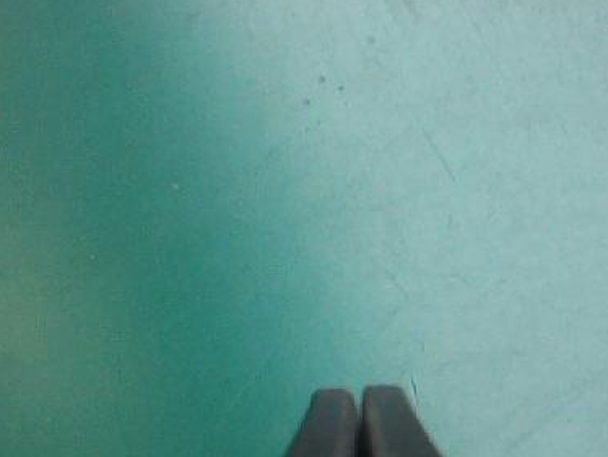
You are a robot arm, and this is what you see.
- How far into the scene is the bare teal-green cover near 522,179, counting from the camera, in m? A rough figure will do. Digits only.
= 0.32
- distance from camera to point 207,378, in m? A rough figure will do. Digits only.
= 0.31
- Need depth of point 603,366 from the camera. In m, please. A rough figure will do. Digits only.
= 0.29
